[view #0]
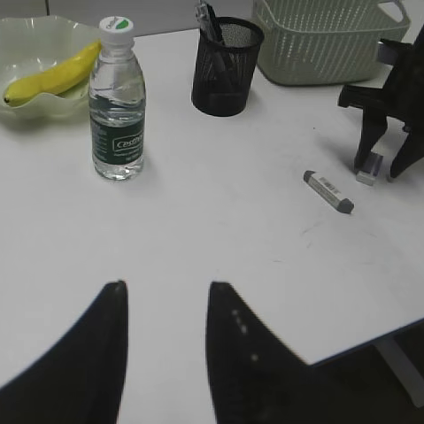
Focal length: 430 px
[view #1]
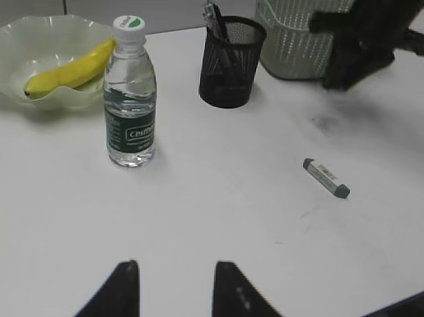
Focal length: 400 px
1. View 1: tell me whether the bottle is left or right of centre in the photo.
left
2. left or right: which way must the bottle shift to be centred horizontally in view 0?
right
